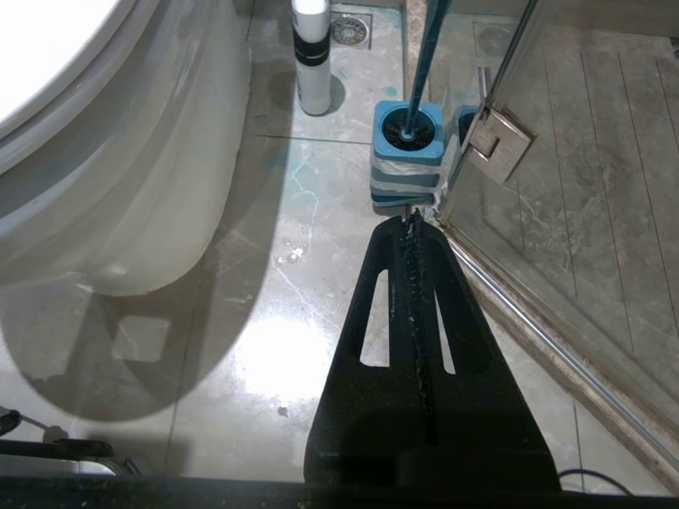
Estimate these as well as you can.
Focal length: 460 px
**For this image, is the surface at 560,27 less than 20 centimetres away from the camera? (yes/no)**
No.

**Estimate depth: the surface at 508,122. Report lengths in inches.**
That's 18 inches.

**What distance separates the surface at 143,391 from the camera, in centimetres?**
About 68 centimetres.

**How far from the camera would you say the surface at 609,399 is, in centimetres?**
I'd estimate 64 centimetres.

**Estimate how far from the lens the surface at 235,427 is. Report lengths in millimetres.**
I'd say 668 millimetres.

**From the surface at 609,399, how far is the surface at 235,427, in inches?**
Around 21 inches.

